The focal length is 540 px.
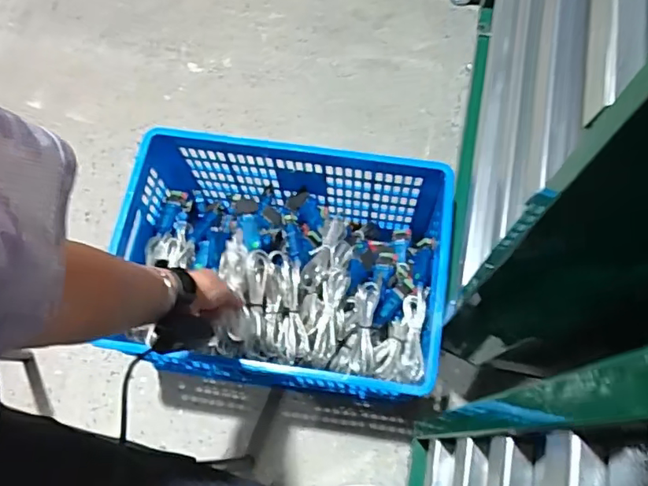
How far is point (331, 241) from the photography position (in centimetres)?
85.3

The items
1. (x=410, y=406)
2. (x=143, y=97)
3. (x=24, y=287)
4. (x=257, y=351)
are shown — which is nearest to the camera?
(x=24, y=287)

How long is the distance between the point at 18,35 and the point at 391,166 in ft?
3.524

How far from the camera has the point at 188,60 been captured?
124.6 centimetres

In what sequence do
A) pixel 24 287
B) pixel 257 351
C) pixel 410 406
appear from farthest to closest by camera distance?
1. pixel 410 406
2. pixel 257 351
3. pixel 24 287

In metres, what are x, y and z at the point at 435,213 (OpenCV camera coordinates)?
(0.177, -0.046, 0.856)

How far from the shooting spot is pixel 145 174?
87.9 centimetres

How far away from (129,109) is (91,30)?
290 mm

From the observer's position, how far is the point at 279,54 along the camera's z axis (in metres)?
1.256

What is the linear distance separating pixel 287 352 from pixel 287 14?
2.754 ft

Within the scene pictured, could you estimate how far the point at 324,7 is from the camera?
4.127 ft

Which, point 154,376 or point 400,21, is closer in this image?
point 154,376

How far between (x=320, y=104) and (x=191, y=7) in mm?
419

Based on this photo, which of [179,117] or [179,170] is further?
[179,117]

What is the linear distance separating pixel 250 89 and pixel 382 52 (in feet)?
0.984

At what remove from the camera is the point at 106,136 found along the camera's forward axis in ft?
3.875

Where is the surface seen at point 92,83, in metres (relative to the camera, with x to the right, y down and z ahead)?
(-0.535, -0.367, 1.281)

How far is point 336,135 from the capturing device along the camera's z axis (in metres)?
1.146

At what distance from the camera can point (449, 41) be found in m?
1.199

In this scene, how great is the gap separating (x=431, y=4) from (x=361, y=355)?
2.690 ft

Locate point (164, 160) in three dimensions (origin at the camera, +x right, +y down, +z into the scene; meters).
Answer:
(-0.260, -0.135, 0.900)

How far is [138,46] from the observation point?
1.270 meters
